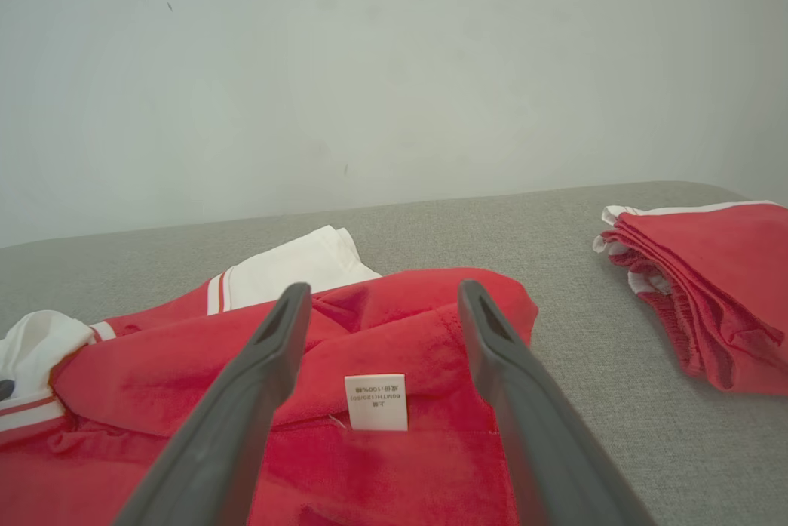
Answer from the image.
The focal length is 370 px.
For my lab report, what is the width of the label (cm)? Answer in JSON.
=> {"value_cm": 2.6}
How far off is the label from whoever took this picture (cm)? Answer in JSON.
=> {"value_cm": 16.4}
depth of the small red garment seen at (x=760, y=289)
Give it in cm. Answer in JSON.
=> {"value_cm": 18.7}
